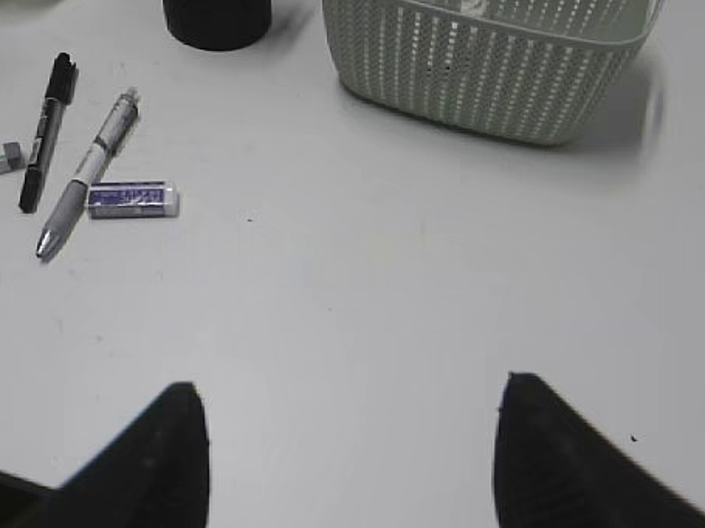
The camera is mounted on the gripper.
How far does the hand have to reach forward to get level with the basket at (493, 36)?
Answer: I'd say 343 mm.
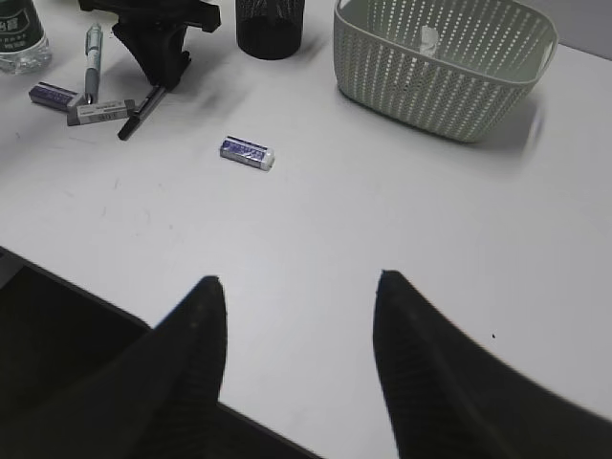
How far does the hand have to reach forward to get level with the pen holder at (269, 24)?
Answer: I'd say 446 mm.
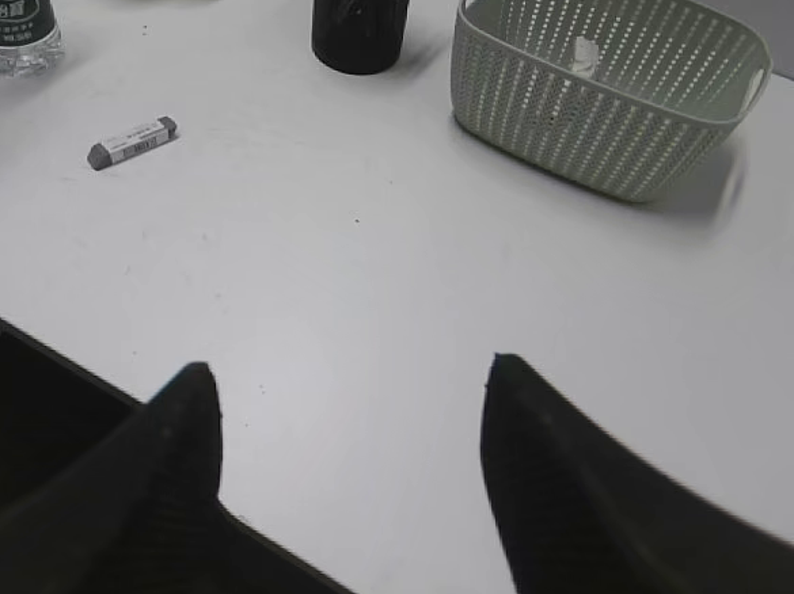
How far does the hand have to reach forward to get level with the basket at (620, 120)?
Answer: I'd say 321 mm.
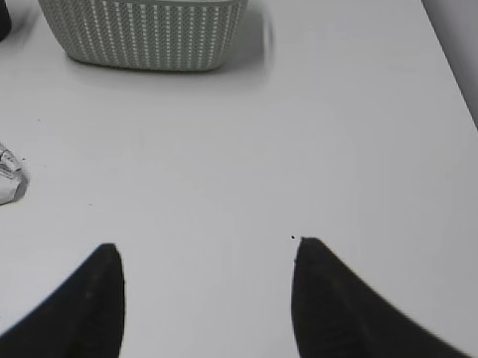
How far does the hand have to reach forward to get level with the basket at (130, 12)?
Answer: I'd say 352 mm.
